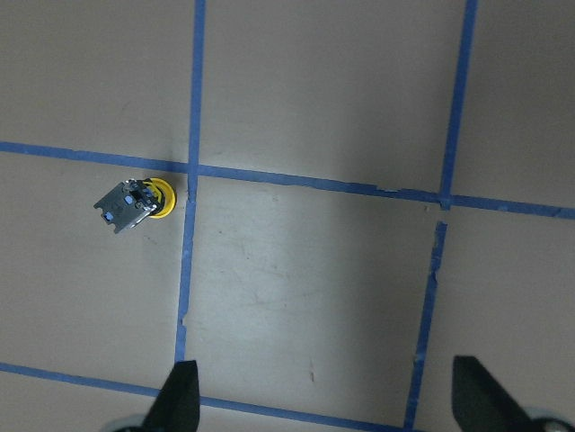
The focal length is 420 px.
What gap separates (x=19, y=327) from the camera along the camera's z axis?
44.3 centimetres

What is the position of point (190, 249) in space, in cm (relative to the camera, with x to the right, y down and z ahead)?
(-10.0, 3.2, 41.6)

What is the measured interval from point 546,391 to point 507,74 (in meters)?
0.31

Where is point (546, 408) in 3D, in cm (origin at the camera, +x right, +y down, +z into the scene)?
(25.5, 18.9, 41.2)

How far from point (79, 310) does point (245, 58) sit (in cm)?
30.5

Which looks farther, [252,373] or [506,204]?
[252,373]

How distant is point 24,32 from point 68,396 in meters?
0.37

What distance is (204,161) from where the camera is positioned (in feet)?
1.31

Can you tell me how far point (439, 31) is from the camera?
0.37 meters

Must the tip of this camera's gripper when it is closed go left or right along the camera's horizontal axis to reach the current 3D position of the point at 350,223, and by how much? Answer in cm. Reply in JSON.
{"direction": "right", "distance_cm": 4.6}

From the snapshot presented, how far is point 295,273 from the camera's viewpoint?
1.348 ft

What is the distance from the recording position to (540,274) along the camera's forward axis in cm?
39.3

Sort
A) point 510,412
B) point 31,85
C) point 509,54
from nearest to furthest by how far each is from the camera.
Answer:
point 510,412 < point 509,54 < point 31,85

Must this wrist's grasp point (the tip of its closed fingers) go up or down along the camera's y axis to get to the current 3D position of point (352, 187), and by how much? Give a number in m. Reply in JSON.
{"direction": "up", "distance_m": 0.086}

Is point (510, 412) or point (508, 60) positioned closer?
point (510, 412)

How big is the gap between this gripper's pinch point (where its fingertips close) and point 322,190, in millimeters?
251

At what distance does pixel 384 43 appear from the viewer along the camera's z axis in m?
0.37

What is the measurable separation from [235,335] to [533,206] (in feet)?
1.02

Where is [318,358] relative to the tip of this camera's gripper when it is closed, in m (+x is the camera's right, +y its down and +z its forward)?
(0.017, 0.085, 0.262)

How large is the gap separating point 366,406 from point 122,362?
0.26 m

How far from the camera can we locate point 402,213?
15.51 inches

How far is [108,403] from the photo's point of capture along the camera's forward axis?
44.8 cm

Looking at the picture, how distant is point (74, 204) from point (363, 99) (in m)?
0.30

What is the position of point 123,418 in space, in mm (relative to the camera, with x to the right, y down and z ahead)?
(-180, 218, 450)

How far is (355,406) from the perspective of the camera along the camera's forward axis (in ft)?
1.40

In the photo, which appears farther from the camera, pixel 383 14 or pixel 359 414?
pixel 359 414

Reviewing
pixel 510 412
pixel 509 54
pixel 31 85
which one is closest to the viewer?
pixel 510 412
